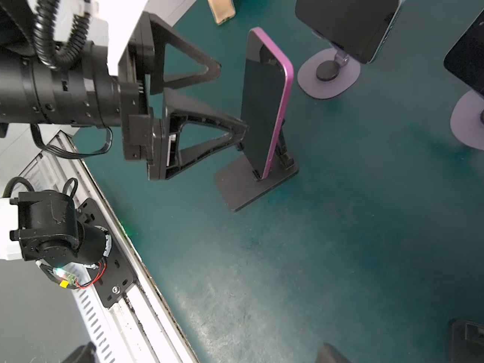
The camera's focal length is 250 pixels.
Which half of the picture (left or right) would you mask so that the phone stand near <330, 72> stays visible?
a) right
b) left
b
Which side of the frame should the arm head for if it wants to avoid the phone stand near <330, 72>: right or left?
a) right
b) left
b
